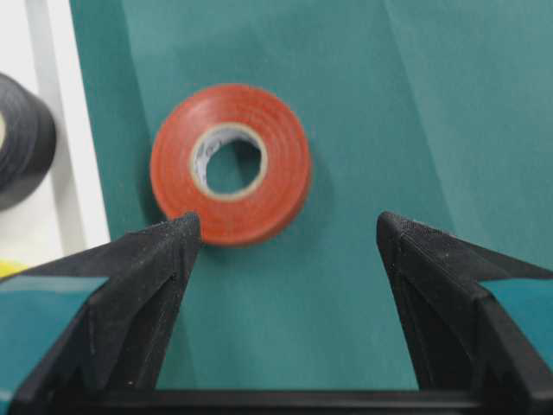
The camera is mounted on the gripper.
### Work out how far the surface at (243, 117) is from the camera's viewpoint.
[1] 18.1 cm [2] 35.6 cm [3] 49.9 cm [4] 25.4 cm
4

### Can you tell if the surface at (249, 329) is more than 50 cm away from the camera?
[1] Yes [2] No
2

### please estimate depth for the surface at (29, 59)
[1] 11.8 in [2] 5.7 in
1

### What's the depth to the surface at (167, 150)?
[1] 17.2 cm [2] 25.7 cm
2

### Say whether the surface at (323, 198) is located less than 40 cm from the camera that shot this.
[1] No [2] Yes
2

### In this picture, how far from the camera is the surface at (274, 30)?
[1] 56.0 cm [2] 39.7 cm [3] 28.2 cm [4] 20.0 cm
3

